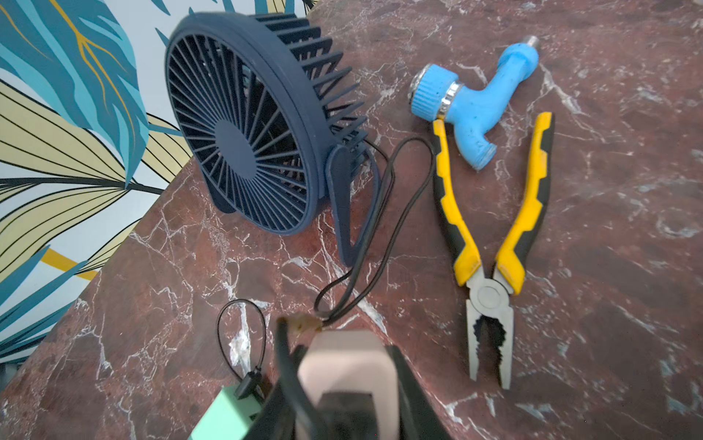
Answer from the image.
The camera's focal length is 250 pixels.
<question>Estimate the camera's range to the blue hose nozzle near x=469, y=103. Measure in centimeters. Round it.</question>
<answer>19 cm</answer>
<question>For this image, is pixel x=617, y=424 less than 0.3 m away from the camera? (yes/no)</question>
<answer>yes</answer>
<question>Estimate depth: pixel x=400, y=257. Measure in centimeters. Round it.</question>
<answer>19 cm</answer>
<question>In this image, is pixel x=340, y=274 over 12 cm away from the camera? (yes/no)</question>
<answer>yes</answer>
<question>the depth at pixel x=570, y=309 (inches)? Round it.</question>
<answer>6 in</answer>
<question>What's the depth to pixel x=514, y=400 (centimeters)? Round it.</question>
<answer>14 cm</answer>
